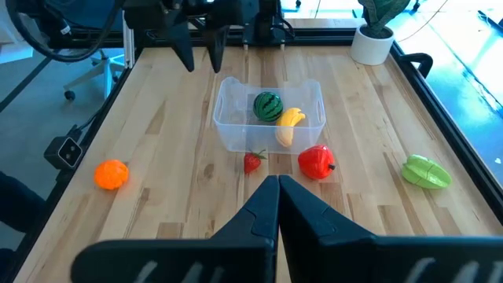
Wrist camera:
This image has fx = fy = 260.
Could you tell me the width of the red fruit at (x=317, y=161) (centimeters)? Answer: 6.1 cm
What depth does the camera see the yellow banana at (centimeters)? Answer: 49.8 cm
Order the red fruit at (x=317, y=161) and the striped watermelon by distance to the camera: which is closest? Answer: The red fruit
